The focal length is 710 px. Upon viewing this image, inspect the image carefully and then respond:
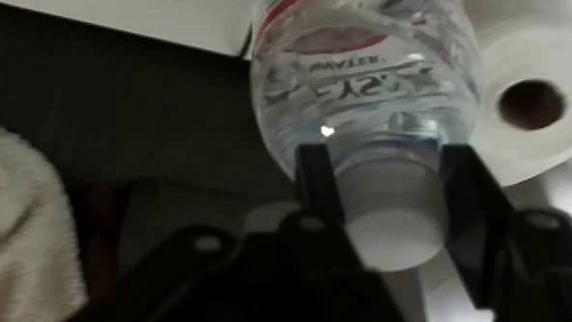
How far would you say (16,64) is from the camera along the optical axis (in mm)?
1133

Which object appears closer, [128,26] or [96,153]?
[128,26]

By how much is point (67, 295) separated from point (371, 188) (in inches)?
47.81

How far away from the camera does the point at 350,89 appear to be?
17.6 centimetres

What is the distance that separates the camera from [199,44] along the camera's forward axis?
0.742 m

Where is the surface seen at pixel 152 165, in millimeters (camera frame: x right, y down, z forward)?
(-240, 8, 1260)

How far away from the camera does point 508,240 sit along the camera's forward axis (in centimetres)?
12.9

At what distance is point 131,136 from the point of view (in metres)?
1.216

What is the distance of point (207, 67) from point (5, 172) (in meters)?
0.383

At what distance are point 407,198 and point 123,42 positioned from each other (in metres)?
1.099

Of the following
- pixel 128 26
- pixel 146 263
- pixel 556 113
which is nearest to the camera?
pixel 146 263

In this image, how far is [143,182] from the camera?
129.0 centimetres

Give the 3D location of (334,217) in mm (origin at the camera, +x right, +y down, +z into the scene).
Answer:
(9, 10, 134)

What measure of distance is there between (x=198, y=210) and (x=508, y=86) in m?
0.926

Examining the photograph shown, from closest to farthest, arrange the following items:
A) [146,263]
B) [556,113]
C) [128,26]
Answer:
[146,263], [556,113], [128,26]

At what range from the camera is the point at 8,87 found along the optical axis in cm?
113.2

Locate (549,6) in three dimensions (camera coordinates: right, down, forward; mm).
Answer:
(161, -95, 435)

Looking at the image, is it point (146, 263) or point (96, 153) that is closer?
point (146, 263)

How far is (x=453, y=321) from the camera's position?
3.853 feet

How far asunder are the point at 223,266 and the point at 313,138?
6.6 cm

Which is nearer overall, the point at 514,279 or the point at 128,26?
the point at 514,279

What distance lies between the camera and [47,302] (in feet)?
4.113

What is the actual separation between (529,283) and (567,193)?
0.812m
